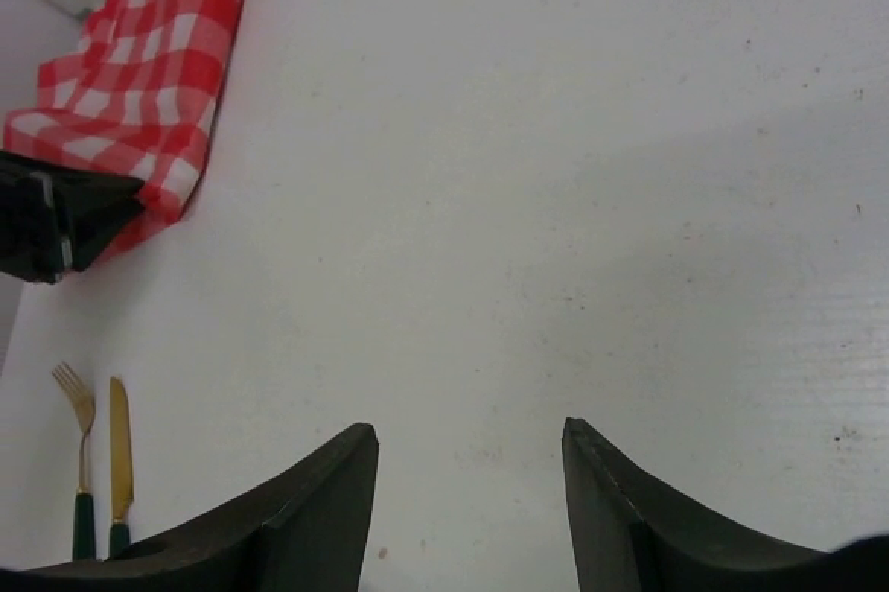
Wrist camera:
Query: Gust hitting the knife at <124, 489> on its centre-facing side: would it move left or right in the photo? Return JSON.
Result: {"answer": "left"}
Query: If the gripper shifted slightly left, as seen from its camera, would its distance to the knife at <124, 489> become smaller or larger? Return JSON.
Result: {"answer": "smaller"}
